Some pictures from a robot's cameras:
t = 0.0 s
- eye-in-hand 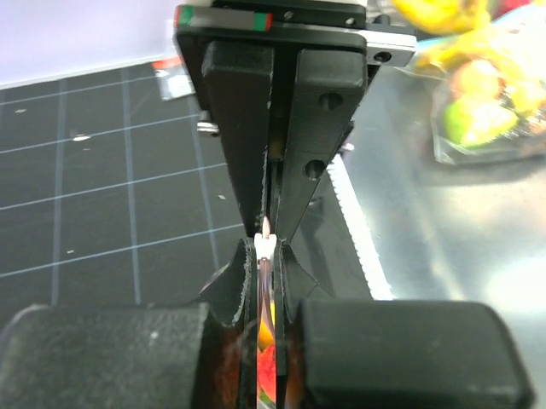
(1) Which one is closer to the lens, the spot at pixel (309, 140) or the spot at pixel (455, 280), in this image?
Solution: The spot at pixel (309, 140)
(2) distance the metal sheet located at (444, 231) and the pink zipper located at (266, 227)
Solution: Roughly 39.8 cm
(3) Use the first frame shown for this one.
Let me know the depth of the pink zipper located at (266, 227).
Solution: Roughly 14.9 cm
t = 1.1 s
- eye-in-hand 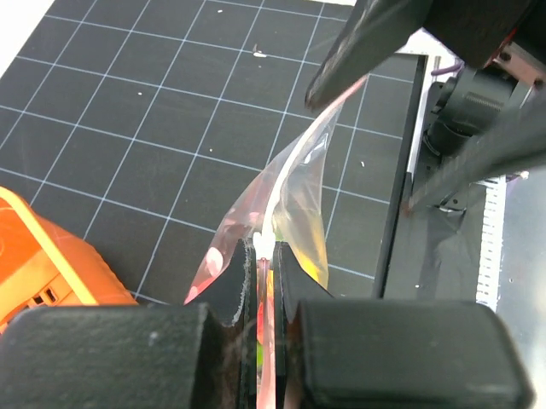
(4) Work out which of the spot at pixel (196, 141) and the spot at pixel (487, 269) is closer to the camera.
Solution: The spot at pixel (487, 269)
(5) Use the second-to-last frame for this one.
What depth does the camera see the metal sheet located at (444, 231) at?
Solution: Roughly 46.5 cm
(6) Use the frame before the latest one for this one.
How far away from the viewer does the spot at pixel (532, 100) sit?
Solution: Roughly 44.6 cm
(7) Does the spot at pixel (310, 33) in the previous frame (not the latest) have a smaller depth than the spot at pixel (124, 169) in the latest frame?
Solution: Yep
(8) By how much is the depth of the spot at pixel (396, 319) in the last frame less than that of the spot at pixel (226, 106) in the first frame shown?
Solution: 7.8 cm
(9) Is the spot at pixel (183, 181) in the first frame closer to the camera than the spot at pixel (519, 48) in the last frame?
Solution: Nope
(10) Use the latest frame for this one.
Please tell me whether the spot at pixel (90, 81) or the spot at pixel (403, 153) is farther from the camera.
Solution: The spot at pixel (90, 81)
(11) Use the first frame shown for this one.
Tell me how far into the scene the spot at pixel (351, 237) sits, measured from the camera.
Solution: Roughly 46.4 cm
